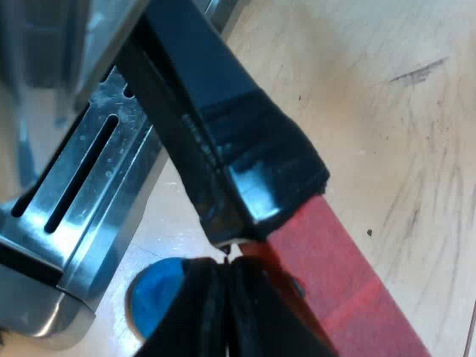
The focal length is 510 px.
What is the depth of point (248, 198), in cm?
10.7
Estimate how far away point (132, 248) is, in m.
0.295
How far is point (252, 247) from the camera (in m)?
0.115
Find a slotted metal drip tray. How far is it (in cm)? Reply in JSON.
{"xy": [93, 177], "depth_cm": 24.2}
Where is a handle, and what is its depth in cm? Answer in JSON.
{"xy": [212, 126], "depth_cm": 11.0}
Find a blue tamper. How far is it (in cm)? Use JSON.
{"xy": [154, 292], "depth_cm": 27.4}
